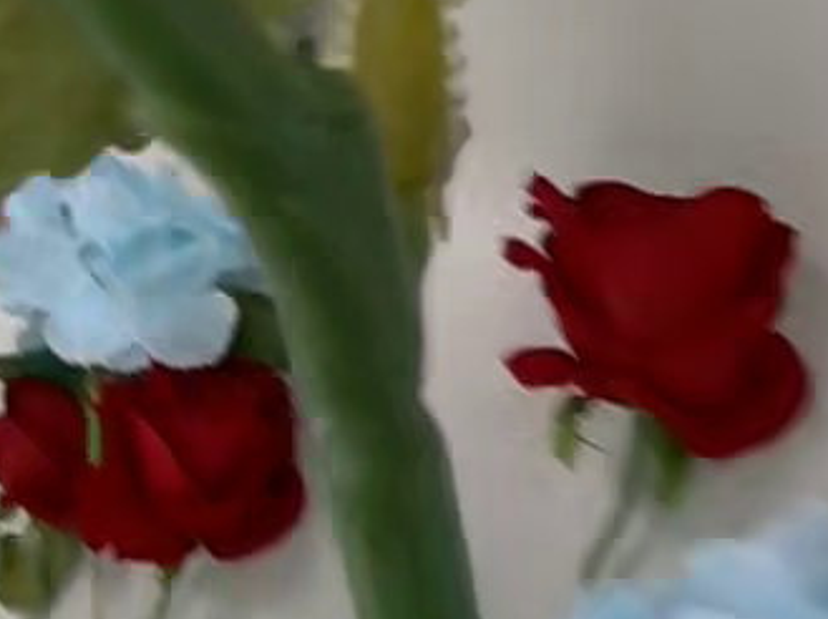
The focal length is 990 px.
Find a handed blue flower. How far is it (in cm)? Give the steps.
Pixel: (104, 265)
Edge pixels: (6, 222), (236, 312)
Span in pixels = sqrt((236 - 6)^2 + (312 - 222)^2) = 247 px
Actual span: about 9.4 cm
Depth = focal length * actual span / span in pixels = 990 * 9.4 / 247 = 37.7 cm
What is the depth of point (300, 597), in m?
0.385
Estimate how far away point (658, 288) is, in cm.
26.1
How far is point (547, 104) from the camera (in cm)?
38.9
